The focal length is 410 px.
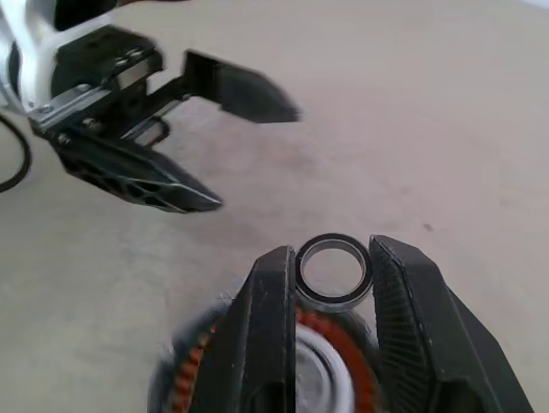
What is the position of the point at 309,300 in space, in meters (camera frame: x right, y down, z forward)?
(0.008, 0.023, 0.098)

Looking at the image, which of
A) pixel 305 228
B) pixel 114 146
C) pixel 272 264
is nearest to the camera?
pixel 272 264

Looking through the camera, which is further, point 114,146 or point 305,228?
point 305,228

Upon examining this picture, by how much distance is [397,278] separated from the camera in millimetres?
75

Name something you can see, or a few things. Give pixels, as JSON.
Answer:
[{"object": "small dark ring", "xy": [332, 271]}]

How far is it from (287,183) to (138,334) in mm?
130

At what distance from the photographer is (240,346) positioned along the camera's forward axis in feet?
0.215

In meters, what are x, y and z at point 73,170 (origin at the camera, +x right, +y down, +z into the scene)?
(-0.089, -0.016, 0.187)

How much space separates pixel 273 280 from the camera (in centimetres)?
7.9

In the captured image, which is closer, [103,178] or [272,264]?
[272,264]

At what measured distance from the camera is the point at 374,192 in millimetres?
265

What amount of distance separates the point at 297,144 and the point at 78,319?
183 mm

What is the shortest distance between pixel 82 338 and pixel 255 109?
14.4 centimetres

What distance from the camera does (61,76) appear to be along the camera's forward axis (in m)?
0.191

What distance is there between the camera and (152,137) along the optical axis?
234 millimetres

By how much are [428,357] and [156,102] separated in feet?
0.684

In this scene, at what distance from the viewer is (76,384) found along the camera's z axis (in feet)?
0.599

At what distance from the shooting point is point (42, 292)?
0.221 m
